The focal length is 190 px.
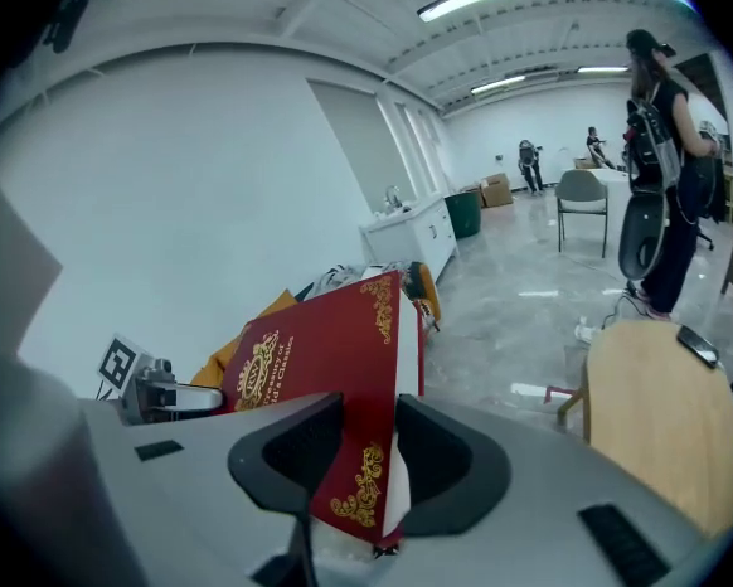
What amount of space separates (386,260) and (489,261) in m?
1.113

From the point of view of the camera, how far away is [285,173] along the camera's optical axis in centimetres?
112.7

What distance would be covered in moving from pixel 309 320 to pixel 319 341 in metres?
0.023

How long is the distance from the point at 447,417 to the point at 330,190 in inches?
63.52

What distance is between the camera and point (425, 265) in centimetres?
101.7

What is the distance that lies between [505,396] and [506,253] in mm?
1628

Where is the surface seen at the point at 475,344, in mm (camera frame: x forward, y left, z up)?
(1024, -658, -305)

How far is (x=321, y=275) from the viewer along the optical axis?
129.1cm

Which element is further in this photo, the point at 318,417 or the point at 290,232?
the point at 290,232

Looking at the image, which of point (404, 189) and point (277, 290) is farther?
point (404, 189)

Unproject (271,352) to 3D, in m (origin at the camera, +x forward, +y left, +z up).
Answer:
(0.151, 0.083, -0.050)

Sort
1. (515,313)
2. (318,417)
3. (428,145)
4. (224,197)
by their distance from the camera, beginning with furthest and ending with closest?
(428,145) > (515,313) > (224,197) > (318,417)

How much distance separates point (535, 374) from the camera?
69.1 centimetres

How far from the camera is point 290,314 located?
0.527 feet

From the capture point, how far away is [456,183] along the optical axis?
3897mm

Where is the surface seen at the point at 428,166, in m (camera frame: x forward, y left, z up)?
(3.035, -1.115, 2.329)

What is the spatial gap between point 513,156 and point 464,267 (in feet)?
13.292

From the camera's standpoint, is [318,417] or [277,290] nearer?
[318,417]

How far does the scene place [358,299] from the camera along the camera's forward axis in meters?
0.135

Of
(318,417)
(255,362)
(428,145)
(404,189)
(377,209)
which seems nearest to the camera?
(318,417)

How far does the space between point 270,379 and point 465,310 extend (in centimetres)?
143.5

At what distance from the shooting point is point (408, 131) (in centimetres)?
264.0

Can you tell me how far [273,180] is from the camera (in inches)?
42.25
